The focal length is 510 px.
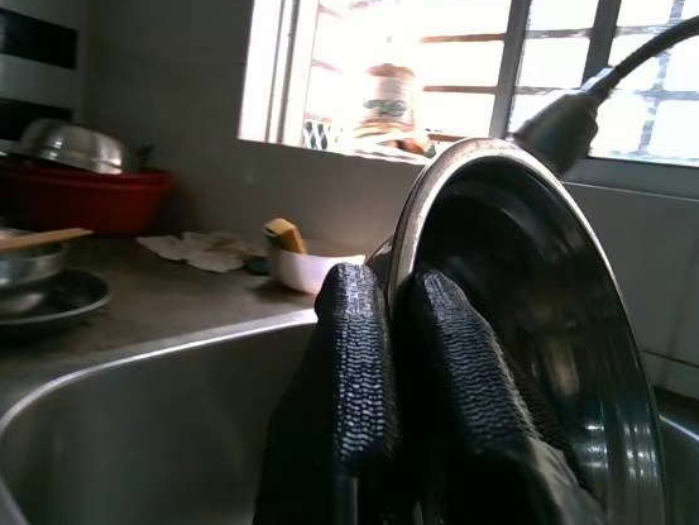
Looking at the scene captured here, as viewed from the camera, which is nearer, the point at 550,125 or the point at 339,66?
the point at 550,125

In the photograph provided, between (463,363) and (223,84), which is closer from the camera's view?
(463,363)

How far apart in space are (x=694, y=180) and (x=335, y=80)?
0.61 metres

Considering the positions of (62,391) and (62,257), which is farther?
(62,257)

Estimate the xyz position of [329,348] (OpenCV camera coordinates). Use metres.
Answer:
(-0.003, 0.011, 0.069)

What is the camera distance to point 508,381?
6.6 cm

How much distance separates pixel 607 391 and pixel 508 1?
0.63m

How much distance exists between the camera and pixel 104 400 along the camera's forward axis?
15.01 inches

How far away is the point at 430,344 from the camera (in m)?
0.07

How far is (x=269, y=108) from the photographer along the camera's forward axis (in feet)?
2.96

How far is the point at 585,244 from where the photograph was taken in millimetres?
180

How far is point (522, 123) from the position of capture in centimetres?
33.8

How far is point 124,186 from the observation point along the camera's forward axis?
809mm

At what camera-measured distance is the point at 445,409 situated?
0.07 meters

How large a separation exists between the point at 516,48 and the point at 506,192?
574 mm

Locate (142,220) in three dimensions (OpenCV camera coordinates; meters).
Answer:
(-0.352, -0.071, 0.865)

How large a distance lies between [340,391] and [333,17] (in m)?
0.96

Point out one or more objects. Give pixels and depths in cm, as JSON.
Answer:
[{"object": "steel plate", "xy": [534, 327], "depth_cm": 18.9}]
